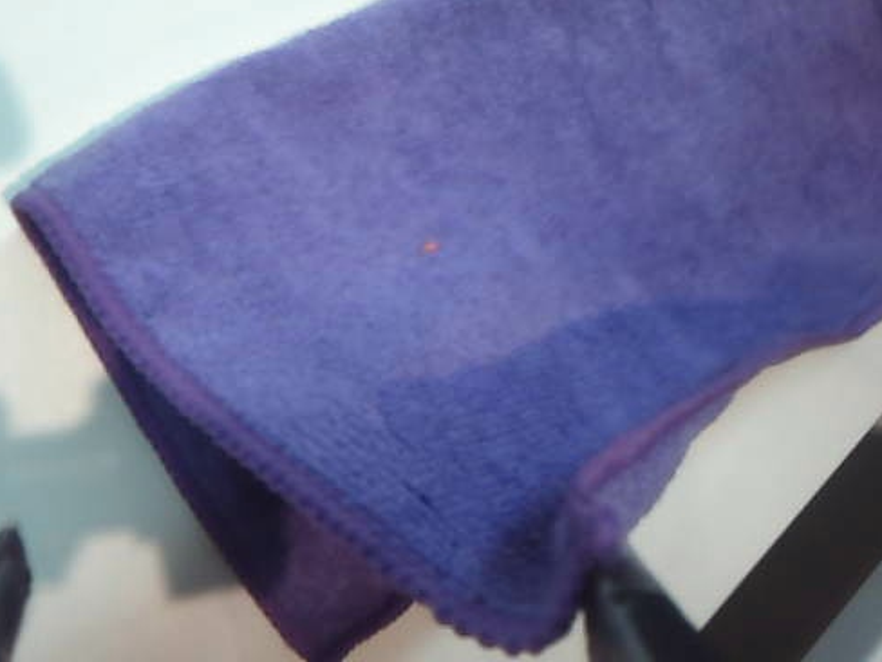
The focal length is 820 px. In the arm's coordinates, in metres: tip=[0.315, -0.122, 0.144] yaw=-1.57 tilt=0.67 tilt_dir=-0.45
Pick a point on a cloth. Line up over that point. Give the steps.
Cloth: pixel (422, 281)
Going straight down, the gripper lands at: (199, 428)
Offset right in the image: about 0.054 m
Offset up in the image: about 0.036 m
Image right, in the arm's axes = (cos(yaw), sin(yaw)) = (cos(-1.57), sin(-1.57)) = (0.001, -1.000)
Image up, in the arm's axes = (-sin(yaw), cos(yaw)) = (1.000, 0.001)
Move = offset right * image right + offset up * image up = 0.054 * (0.001, -1.000) + 0.036 * (1.000, 0.001) = (0.036, -0.054) m
Goal = tip + move = (0.315, -0.122) + (0.036, -0.054) = (0.351, -0.176) m
Distance to move = sqrt(0.036^2 + (-0.054)^2) = 0.065 m
Already lined up (within 0.02 m)? 0.065 >= 0.02, so no
